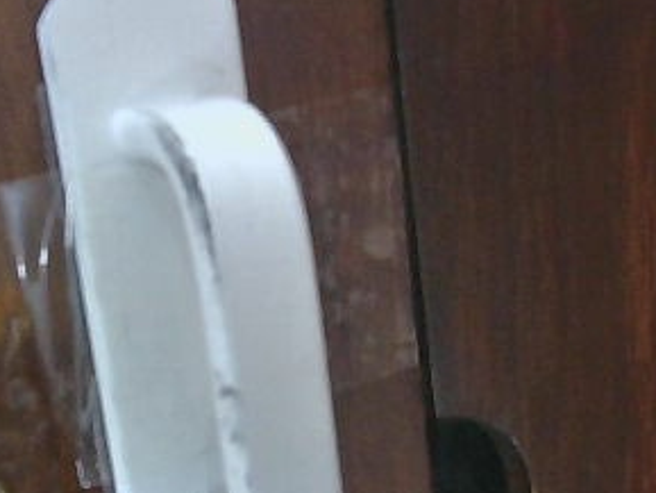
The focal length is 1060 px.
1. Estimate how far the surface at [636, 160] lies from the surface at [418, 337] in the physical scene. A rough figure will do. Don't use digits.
Fifty-four millimetres.
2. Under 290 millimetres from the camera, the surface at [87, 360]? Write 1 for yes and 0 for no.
1
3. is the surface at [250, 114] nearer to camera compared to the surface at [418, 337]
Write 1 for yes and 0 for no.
1
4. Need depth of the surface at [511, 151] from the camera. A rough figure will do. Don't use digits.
One hundred ninety-one millimetres.
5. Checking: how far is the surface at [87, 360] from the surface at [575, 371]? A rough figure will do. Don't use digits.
Ninety-four millimetres.
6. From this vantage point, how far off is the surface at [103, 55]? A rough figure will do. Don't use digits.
One hundred fifty-one millimetres.
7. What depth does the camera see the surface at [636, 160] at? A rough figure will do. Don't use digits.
Two hundred two millimetres.
